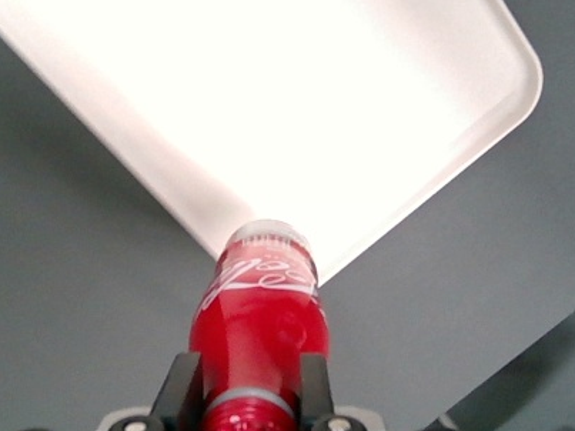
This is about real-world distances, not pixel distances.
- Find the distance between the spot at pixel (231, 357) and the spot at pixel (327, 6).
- The Euclidean distance from the spot at pixel (231, 357) to the spot at pixel (327, 6) measures 26.9 centimetres.
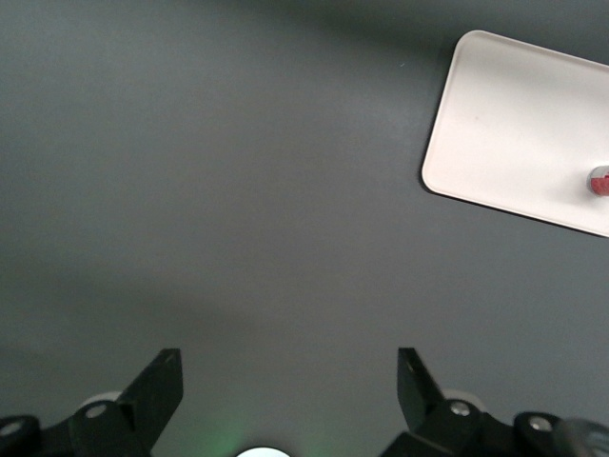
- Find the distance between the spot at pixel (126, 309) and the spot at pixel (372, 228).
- The Euclidean distance from the spot at pixel (126, 309) to the spot at pixel (372, 228) measures 44.0 centimetres.
